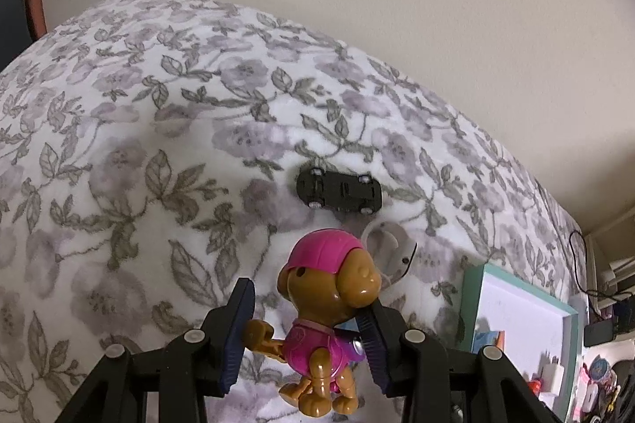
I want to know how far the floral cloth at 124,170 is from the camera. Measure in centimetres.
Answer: 20.4 cm
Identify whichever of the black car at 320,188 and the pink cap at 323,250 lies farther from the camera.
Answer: the black car
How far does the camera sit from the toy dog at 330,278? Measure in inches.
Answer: 3.7 in
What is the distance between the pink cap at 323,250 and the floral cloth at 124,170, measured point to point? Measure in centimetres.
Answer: 20.4 cm
